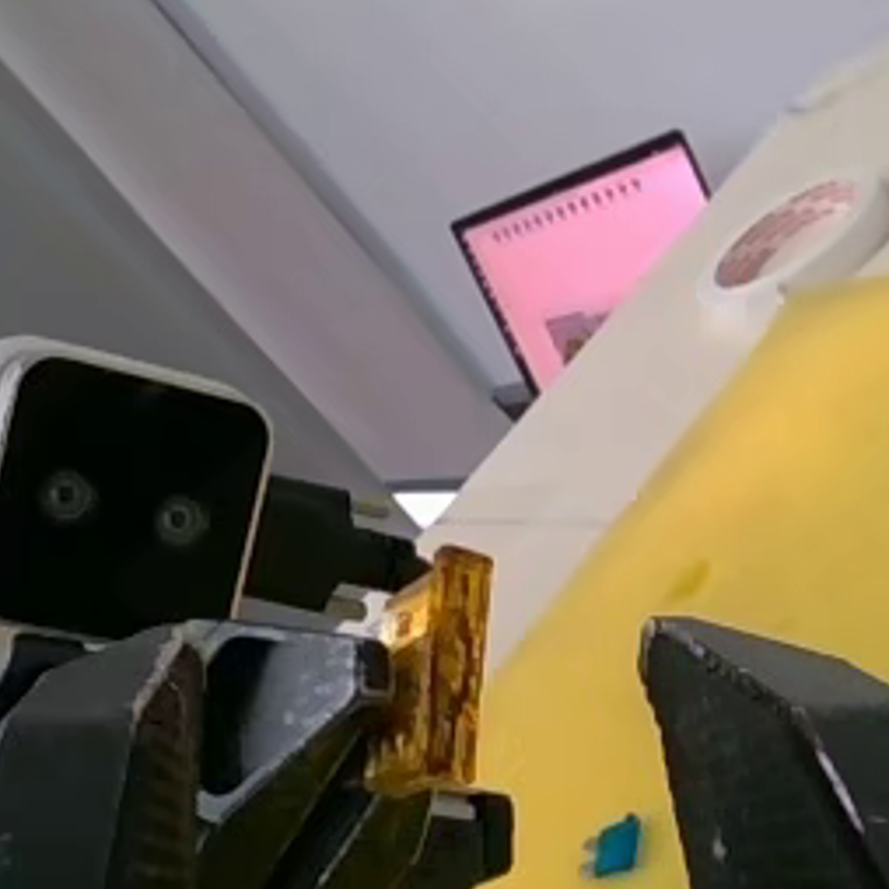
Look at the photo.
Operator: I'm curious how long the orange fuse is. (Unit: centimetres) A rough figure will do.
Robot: 2 centimeters.
